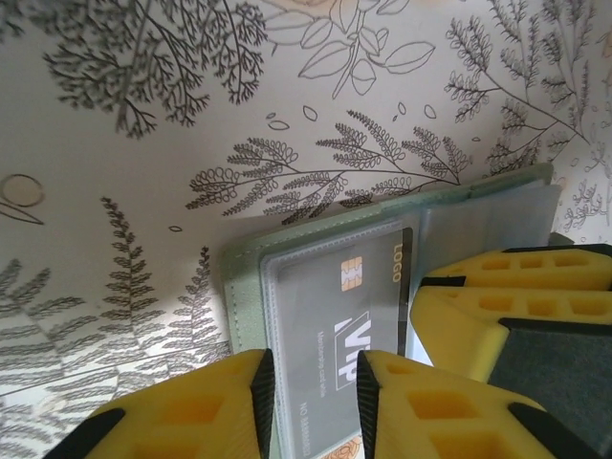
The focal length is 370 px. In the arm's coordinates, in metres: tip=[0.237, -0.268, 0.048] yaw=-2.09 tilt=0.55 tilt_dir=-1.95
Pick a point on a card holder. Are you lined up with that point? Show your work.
Card holder: at (247, 288)
Spot straight below the gripper: (271, 316)
Error right in the picture ≈ -0.006 m
Error up in the picture ≈ 0.011 m
Picture right, in the arm's axes = (cos(yaw), sin(yaw)) = (cos(-2.09), sin(-2.09)) = (-0.496, -0.868)
Picture up, in the arm's axes = (-sin(yaw), cos(yaw)) = (0.868, -0.496)
Move = error right * picture right + error up * picture up = -0.006 * (-0.496, -0.868) + 0.011 * (0.868, -0.496) = (0.013, 0.000) m
Target = tip + move = (0.237, -0.268) + (0.013, 0.000) = (0.250, -0.268) m
Distance to move = sqrt(0.013^2 + 0.000^2) = 0.013 m
Lined up (within 0.02 m)? 0.013 < 0.02, so yes
